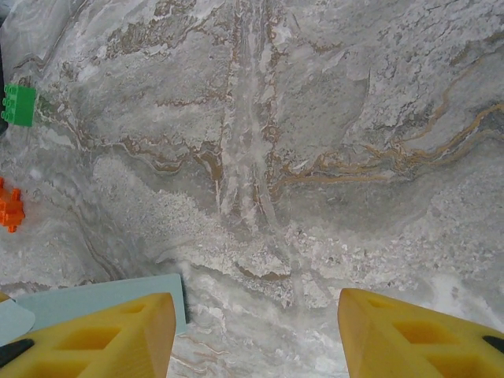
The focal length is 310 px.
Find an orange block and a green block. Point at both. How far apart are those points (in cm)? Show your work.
Orange block: at (11, 204), depth ~ 39.1 cm
Green block: at (18, 101), depth ~ 37.2 cm
Difference in the image plane ~ 12.8 cm
Depth difference = 39.1 - 37.2 = 1.9 cm
Straight-line distance = sqrt(difference in the image plane**2 + depth difference**2) = sqrt(12.8**2 + 1.9**2) = 12.9 cm
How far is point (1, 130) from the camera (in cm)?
43.8
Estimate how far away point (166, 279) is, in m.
0.23
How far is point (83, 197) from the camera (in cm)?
31.3
